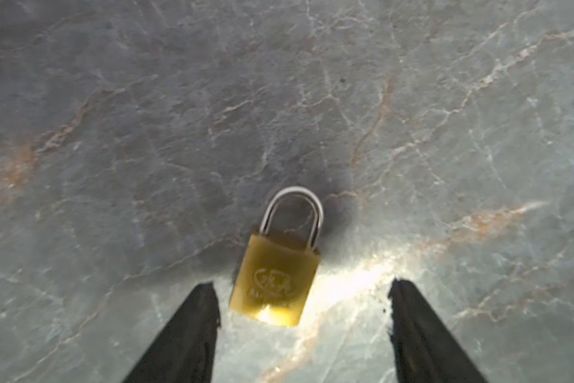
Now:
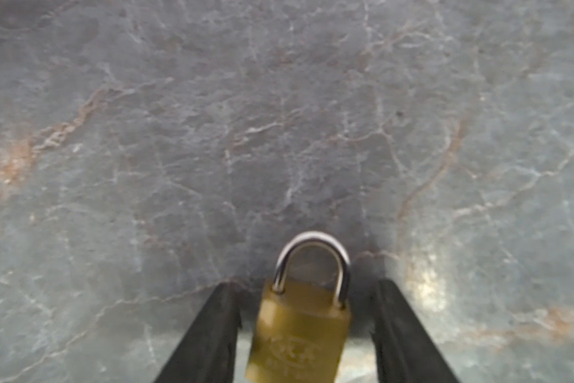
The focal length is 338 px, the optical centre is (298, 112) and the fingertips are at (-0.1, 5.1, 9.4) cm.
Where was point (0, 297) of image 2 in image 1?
[10, 296]
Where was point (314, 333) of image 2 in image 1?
[291, 268]
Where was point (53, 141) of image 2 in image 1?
[53, 143]
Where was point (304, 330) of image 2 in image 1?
[283, 266]
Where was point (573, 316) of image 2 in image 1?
[490, 217]
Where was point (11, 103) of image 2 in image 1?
[11, 115]
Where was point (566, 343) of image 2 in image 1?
[488, 239]
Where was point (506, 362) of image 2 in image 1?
[448, 263]
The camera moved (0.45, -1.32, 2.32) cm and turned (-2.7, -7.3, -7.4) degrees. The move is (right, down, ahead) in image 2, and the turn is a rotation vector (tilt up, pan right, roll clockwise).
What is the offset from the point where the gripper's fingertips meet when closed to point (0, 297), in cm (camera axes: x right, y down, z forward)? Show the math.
Match in image 1: (10, 296)
Lens distortion: small
Without the rotation = (10, 296) rotated by (2.7, 7.3, 7.4) degrees = (65, 229)
Shift in y = 229 - 297 = -68 px
Pixels from centre = 229 - 112 = 117 px
Depth = (focal length * move down - pixels from centre * move ahead) / shift = (338 * (-1.32) - 117 * 2.32) / (-68) = (-446.16 - 271.44) / (-68) = -717.6 / (-68) = 10.6 cm
Right of the camera: about -9.4 cm
Down from the camera: about 5.5 cm
From the fingertips = (right, down, depth) - fingertips = (-9.4, 5.5, 10.6) - (-0.1, 5.1, 9.4) = (-9.3, 0.4, 1.2) cm
Would closing now pinch that exact spot? no
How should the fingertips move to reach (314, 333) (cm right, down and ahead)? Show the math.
Match in image 1: (291, 268)
Lens distortion: small
Without the rotation = (291, 268) rotated by (2.7, 7.3, 7.4) degrees = (315, 250)
Shift in y = 250 - 333 = -83 px
Pixels from centre = 250 - 112 = 138 px
Depth = (focal length * move down - pixels from centre * move ahead) / shift = (338 * (-1.32) - 138 * 2.32) / (-83) = (-446.16 - 320.16) / (-83) = -766.32 / (-83) = 9.2 cm
Right of the camera: about 0.4 cm
Down from the camera: about 5.7 cm
From the fingertips = (right, down, depth) - fingertips = (0.4, 5.7, 9.2) - (-0.1, 5.1, 9.4) = (0.5, 0.6, -0.2) cm
Would closing now pinch that exact spot? yes
